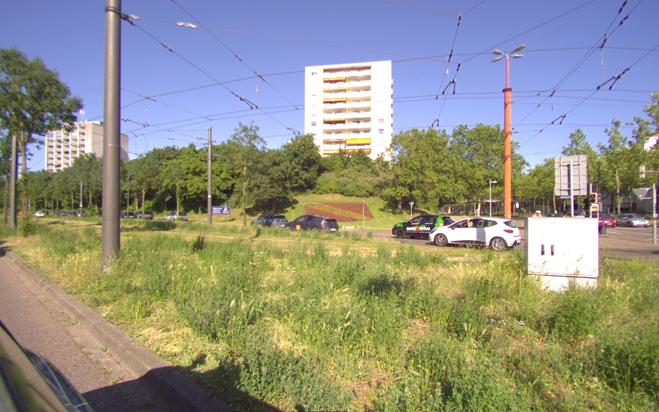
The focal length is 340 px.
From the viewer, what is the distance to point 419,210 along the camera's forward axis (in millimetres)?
54782

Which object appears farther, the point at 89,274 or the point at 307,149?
the point at 307,149

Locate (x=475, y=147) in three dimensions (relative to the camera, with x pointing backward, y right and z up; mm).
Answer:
(-70263, 30963, 11445)

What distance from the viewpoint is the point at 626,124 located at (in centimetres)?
3767

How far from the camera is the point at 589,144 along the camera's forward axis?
53387 millimetres

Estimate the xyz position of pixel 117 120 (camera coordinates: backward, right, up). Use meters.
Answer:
(-7.14, -4.31, 1.70)

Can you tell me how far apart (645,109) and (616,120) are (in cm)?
838

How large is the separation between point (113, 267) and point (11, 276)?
3614 millimetres

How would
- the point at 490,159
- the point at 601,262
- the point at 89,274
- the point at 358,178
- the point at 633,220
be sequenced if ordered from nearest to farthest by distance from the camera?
the point at 601,262, the point at 89,274, the point at 633,220, the point at 358,178, the point at 490,159

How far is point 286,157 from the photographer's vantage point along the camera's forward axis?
52206 mm

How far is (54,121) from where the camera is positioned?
14.9 metres

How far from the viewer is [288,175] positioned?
46.8 meters

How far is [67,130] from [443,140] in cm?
6968

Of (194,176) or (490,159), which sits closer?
(194,176)

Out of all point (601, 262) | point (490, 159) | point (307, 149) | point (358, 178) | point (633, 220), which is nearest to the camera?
point (601, 262)

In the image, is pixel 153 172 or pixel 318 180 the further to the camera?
pixel 318 180

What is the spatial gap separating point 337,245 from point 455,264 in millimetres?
6588

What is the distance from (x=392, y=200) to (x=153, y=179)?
3268 centimetres

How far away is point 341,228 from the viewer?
73.0 ft

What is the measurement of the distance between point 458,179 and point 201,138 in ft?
211

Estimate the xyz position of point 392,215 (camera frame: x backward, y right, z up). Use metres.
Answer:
(-47.22, 9.35, -1.40)

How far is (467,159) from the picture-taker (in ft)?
251

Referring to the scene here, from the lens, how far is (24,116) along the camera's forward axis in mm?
15803
